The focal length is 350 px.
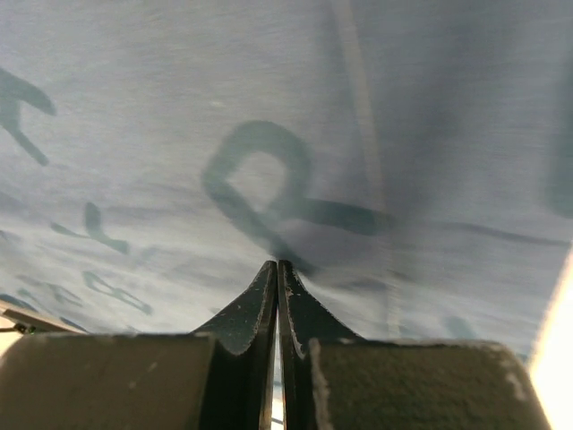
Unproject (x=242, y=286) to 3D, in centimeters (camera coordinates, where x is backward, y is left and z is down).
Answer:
(-17.6, 2.2, 3.4)

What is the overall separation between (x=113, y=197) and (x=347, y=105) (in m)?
0.12

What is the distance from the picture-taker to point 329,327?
0.08m

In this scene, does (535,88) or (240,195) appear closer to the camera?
(535,88)

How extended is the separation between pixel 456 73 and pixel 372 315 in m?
0.11

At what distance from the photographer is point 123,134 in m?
0.13

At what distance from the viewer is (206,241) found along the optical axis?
15.8cm

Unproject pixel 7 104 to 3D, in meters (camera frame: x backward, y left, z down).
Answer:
(-0.140, 0.112, -0.046)

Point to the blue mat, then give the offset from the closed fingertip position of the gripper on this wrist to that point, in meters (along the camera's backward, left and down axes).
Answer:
(269, 116), offset (0.053, 0.001, -0.048)

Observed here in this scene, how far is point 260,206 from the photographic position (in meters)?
0.12

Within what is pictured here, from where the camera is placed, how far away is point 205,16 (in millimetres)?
82

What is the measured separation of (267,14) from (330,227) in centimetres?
6.7

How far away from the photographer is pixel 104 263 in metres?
0.23

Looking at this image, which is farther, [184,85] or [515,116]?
[184,85]

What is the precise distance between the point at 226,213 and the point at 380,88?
78 mm

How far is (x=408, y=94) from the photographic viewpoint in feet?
0.25

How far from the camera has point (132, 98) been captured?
11.1 centimetres

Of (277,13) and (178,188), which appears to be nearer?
(277,13)
